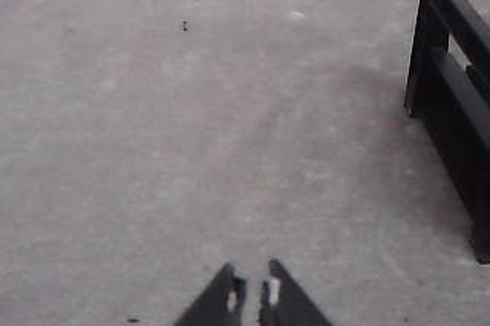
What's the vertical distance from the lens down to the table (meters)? approximately 0.206 m
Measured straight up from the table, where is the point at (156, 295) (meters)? approximately 0.000 m
